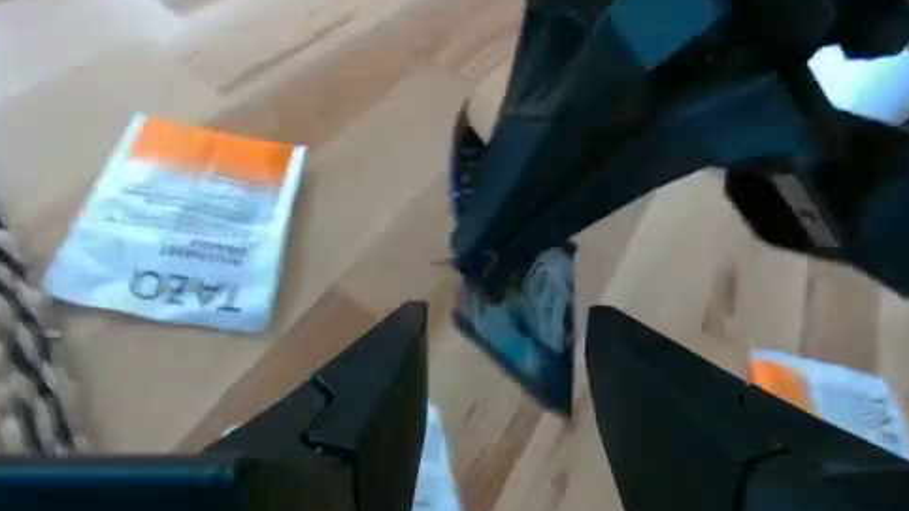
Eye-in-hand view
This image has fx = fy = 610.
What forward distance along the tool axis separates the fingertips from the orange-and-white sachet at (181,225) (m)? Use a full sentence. The remaining forward travel before the fingers are even with the orange-and-white sachet at (181,225) is 0.097 meters.
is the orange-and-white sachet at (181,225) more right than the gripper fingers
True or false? false
